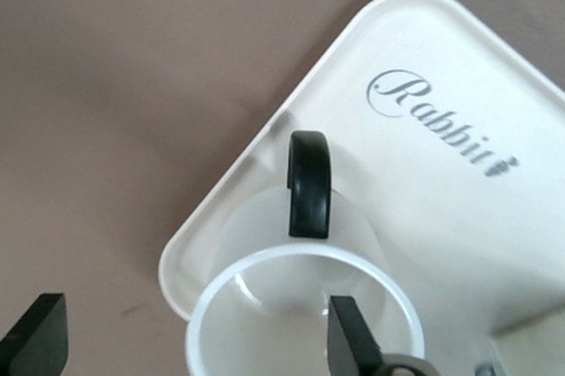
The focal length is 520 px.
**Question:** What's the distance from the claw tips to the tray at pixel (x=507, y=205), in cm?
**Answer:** 18.3cm

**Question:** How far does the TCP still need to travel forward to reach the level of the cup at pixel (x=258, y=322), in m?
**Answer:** 0.108m

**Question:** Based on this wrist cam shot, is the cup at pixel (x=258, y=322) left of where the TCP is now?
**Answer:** no

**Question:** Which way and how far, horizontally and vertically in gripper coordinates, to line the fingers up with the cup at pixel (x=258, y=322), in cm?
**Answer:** 2.6cm to the right; 4.8cm down

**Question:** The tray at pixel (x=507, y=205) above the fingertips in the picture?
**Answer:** yes

